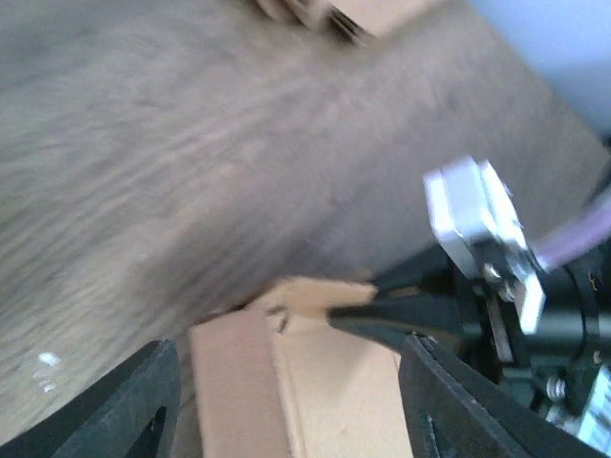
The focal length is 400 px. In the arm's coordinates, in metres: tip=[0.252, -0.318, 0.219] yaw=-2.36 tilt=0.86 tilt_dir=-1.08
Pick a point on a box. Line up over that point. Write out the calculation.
Box: pixel (320, 409)
Spot straight below the gripper: (197, 371)
Offset right in the picture: about 0.091 m
Offset up in the picture: about -0.027 m
Picture right, in the arm's axes = (cos(yaw), sin(yaw)) = (cos(-2.36), sin(-2.36)) = (-0.710, -0.704)
Picture up, in the arm's axes = (-sin(yaw), cos(yaw)) = (0.704, -0.710)
Move = offset right * picture right + offset up * picture up = 0.091 * (-0.710, -0.704) + (-0.027) * (0.704, -0.710) = (-0.084, -0.045) m
Goal = tip + move = (0.252, -0.318) + (-0.084, -0.045) = (0.168, -0.363) m
Length of the move = sqrt((-0.084)^2 + (-0.045)^2) = 0.095 m
Lined up already (within 0.02 m)? 0.095 >= 0.02, so no
